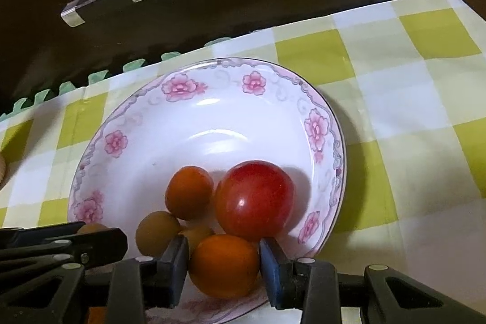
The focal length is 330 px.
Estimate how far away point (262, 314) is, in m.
0.17
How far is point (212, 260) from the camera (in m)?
0.13
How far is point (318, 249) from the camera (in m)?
0.15
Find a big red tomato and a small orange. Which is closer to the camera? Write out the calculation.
Big red tomato: at (254, 194), depth ≈ 16.4 cm
Small orange: at (224, 262), depth ≈ 13.0 cm
Depths: 13.0 < 16.4
Closer to the camera: small orange
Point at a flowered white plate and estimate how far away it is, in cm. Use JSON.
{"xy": [215, 115], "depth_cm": 24.1}
